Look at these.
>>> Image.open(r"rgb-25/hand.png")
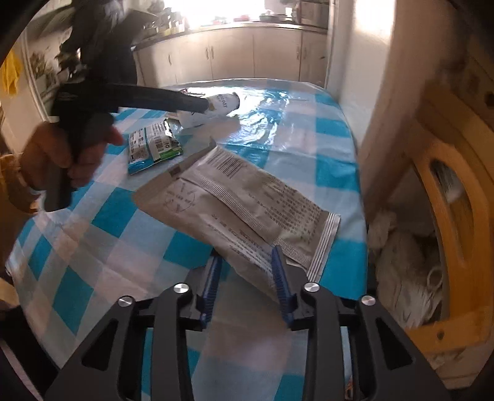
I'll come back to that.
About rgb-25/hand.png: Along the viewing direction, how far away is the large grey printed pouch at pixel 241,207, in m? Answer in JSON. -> {"value_m": 0.135}
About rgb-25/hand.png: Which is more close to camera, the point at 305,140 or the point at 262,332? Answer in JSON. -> {"value": "point at 262,332"}
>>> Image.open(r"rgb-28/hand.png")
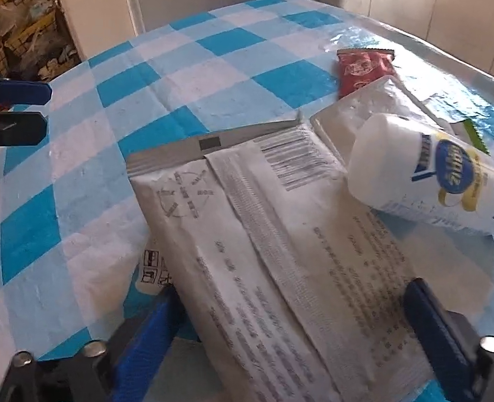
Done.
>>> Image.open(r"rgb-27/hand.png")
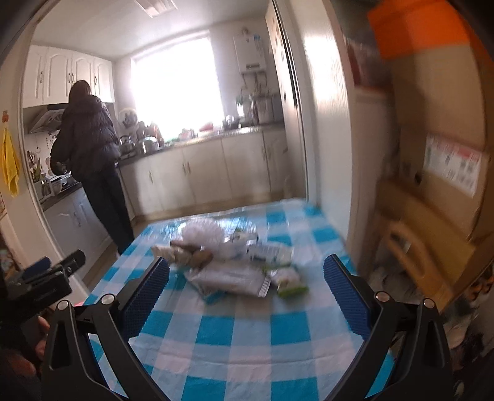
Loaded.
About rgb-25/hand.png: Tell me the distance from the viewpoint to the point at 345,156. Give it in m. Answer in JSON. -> {"value_m": 0.210}
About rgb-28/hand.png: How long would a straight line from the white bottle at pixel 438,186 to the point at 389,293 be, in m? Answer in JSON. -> {"value_m": 0.046}
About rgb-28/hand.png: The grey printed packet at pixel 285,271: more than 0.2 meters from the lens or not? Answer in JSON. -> {"value": false}
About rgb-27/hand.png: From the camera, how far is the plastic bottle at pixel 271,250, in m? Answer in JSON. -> {"value_m": 0.350}
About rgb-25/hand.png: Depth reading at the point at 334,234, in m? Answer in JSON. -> {"value_m": 0.146}
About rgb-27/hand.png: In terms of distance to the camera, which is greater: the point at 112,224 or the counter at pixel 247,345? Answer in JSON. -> {"value": "point at 112,224"}
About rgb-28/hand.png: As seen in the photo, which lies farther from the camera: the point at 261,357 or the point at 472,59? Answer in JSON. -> {"value": "point at 472,59"}
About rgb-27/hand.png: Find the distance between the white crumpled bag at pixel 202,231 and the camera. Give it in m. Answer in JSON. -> {"value_m": 0.393}
